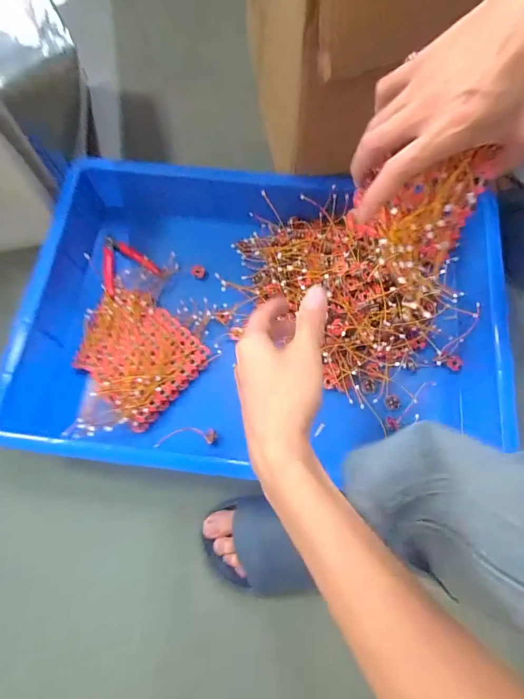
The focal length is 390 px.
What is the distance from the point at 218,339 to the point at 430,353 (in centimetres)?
29.9

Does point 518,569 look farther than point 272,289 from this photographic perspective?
No

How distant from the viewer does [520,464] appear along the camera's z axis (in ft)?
0.55

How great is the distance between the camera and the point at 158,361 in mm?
530

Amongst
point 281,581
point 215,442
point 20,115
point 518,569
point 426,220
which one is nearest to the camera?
point 518,569

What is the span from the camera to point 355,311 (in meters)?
0.52

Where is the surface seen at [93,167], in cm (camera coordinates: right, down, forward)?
(-24.3, -26.2, 55.8)

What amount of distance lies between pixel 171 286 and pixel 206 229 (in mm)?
107

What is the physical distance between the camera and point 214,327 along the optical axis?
561 millimetres

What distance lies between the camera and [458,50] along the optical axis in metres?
0.24

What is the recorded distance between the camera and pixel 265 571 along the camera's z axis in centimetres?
44.5

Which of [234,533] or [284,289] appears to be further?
[284,289]

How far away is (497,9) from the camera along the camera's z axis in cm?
22.9

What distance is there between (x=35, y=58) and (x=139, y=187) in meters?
0.23

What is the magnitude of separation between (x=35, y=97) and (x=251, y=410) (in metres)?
0.63

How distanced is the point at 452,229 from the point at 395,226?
0.05m

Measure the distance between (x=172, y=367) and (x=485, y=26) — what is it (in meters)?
0.45

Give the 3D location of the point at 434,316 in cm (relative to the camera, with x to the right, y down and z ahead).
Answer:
(23.2, -4.5, 52.3)

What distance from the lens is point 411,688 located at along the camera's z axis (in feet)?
0.56

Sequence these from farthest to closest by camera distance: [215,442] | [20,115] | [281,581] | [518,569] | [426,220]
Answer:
[20,115] > [215,442] > [281,581] > [426,220] > [518,569]

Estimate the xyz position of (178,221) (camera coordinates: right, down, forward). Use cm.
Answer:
(-13.0, -19.9, 60.3)

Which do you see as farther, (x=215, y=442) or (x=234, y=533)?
(x=215, y=442)

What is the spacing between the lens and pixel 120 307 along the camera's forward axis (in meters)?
0.57
